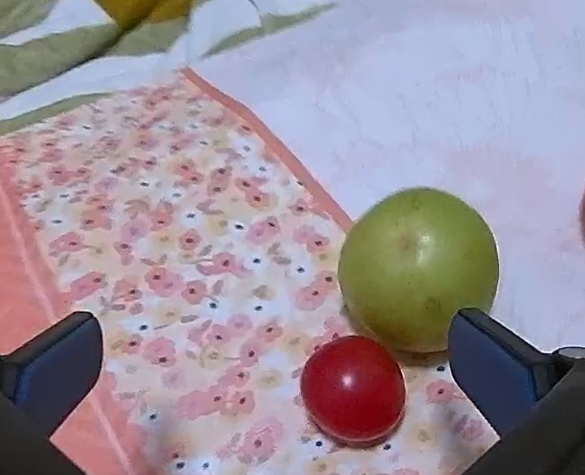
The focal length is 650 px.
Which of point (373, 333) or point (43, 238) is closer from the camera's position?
point (373, 333)

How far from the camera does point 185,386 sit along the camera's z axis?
0.219 metres

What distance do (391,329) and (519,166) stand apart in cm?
10.5

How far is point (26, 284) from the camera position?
0.246m

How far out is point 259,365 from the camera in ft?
0.729

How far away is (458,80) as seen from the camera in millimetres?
290

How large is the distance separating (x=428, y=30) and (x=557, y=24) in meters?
0.070

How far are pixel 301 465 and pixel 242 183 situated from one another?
0.117 m

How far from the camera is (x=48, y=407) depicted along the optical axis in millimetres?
122

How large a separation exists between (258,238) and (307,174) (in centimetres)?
3.6

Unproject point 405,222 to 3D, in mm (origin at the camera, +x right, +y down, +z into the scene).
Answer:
(34, -4, 196)

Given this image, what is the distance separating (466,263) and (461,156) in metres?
0.084

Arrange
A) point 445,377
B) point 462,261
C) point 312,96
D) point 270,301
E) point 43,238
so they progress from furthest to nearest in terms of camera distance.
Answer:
point 312,96 → point 43,238 → point 270,301 → point 445,377 → point 462,261

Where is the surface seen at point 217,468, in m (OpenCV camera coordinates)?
(-0.024, 0.075, 0.203)

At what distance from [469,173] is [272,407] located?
0.123m

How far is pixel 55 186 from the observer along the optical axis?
28.1cm

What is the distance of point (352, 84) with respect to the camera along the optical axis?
29.2 cm

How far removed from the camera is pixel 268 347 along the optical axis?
0.740 feet

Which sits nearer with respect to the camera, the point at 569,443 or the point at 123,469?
the point at 569,443

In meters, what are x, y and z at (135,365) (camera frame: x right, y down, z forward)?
(-0.055, 0.046, 0.223)

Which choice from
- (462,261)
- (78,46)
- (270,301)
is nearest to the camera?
(462,261)

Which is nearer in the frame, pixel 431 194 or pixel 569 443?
pixel 569 443

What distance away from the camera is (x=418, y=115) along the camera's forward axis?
0.279 meters
